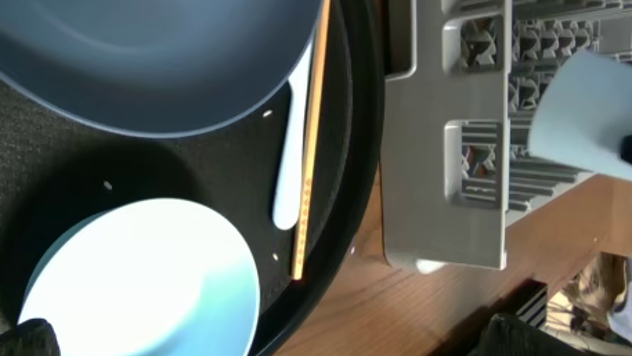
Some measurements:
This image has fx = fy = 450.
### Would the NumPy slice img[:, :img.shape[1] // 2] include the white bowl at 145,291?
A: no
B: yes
B

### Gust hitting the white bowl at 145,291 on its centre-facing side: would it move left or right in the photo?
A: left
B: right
A

